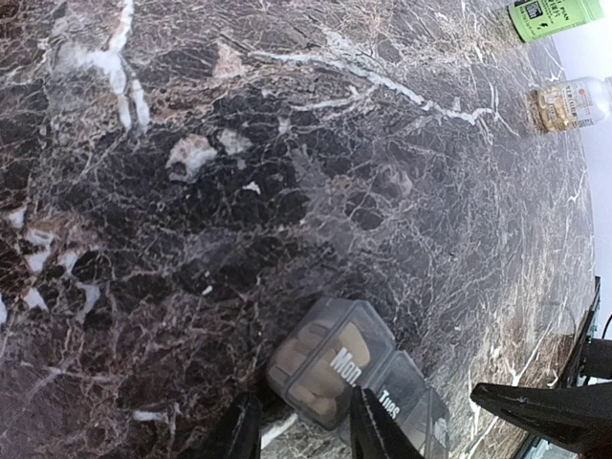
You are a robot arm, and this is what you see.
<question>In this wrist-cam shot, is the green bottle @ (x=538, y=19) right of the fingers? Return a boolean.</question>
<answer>True</answer>
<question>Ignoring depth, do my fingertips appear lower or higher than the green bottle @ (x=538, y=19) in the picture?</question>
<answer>Lower</answer>
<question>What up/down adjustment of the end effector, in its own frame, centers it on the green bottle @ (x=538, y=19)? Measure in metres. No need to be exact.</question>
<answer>Up 0.20 metres</answer>
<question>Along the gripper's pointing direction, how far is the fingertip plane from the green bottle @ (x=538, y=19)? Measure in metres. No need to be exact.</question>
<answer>Approximately 0.24 metres</answer>
